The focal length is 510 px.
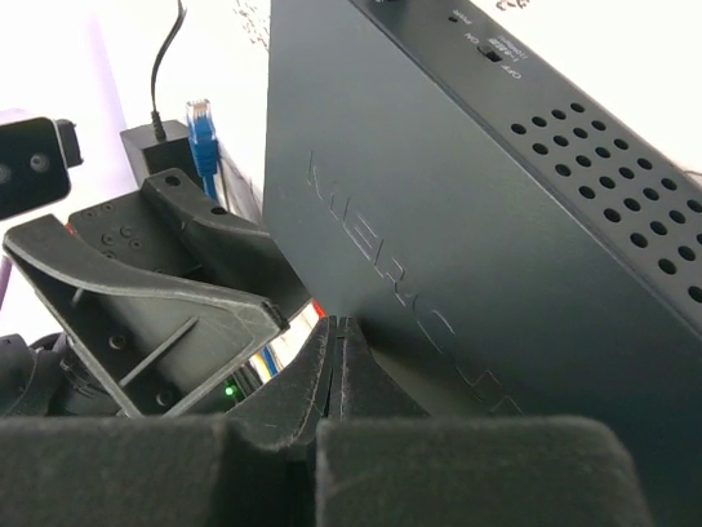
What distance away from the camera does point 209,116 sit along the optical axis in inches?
10.73

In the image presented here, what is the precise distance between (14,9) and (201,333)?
0.403m

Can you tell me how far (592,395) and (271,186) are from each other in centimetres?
11.5

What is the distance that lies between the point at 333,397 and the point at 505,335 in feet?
0.108

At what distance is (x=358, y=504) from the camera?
0.031m

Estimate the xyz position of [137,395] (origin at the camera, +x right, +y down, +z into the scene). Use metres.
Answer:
(-0.085, 0.052, 0.202)

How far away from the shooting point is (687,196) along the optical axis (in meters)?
0.074

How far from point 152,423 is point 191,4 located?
0.247m

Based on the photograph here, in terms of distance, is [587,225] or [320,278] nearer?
[587,225]

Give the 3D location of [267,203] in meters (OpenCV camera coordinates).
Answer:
(-0.028, -0.020, 0.172)

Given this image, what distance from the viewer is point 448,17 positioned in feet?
0.316

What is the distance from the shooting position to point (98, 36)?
0.471 metres

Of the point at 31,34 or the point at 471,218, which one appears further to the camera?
the point at 31,34

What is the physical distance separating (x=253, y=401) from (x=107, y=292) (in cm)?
13.2

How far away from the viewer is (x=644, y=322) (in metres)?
0.066

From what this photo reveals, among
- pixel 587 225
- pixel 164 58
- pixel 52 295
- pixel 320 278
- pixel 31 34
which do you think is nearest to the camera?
pixel 587 225

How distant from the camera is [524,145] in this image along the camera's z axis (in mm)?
76

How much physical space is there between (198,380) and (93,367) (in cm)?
4.6

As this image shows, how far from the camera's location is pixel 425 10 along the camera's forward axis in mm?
96

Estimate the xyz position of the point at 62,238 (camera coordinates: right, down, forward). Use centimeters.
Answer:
(-11.9, -1.0, 21.0)

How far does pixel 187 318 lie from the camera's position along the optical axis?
0.635 feet

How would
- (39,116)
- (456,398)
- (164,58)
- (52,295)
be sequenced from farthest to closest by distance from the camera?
1. (164,58)
2. (39,116)
3. (52,295)
4. (456,398)

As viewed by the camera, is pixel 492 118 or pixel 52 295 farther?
pixel 52 295
